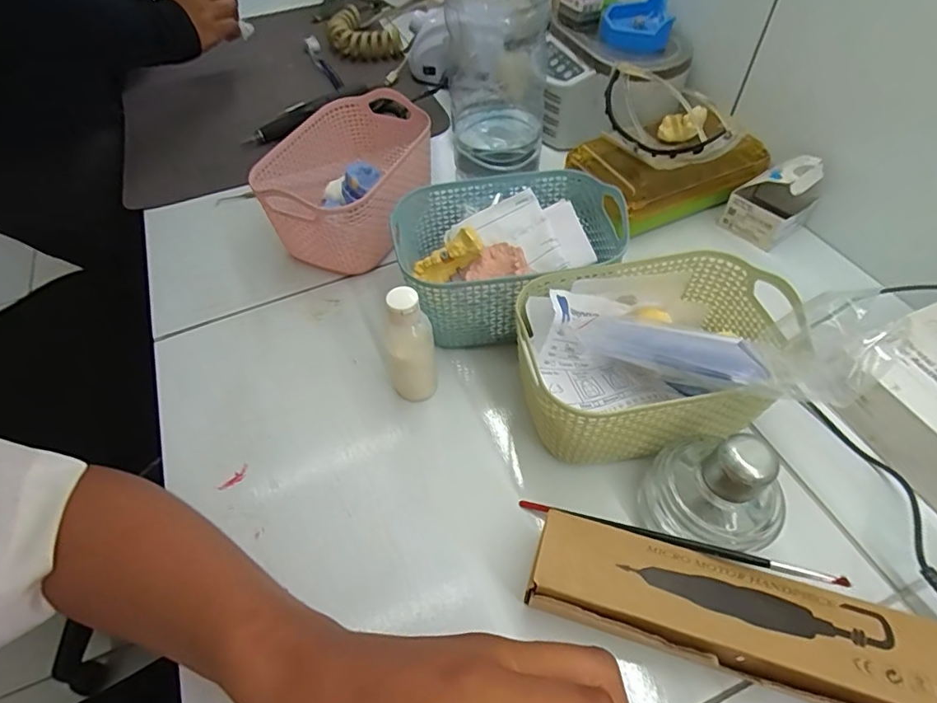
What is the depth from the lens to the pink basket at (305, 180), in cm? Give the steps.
Edge pixels: (280, 242), (428, 116)
Real span parallel to the image plane ≈ 18.9 cm
Span in pixels = sqrt((428 - 280)^2 + (242 - 116)^2) = 194 px
Focal length ≈ 500 px
Distance from the camera = focal length * real span / span in pixels = 500 * 18.9 / 194 = 48.7 cm
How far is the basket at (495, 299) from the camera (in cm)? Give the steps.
Edge pixels: (391, 235), (630, 235)
Real span parallel to the image plane ≈ 19.7 cm
Span in pixels = 630 - 391 = 239 px
Distance from the camera = focal length * real span / span in pixels = 500 * 19.7 / 239 = 41.2 cm
